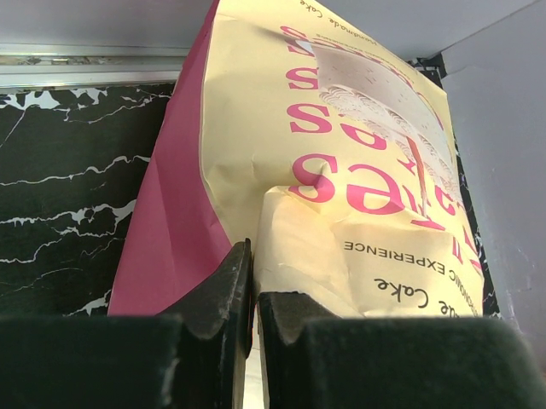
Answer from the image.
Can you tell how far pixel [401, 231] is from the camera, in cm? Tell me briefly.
I'd say 14.4 cm.

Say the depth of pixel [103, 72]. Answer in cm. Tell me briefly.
Roughly 28.6 cm.

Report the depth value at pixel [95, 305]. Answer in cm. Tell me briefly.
Maybe 25.7 cm.

